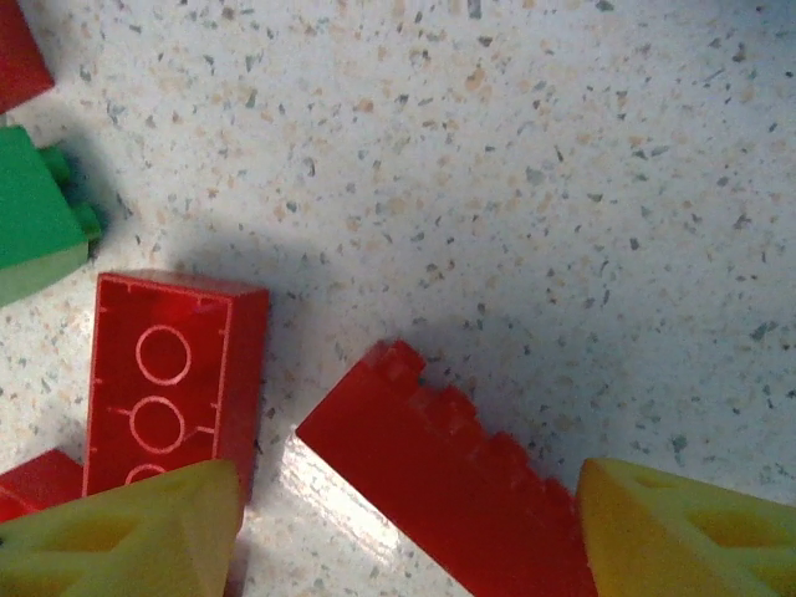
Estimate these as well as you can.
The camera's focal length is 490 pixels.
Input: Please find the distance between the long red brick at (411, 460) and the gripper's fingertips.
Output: 0.004 m
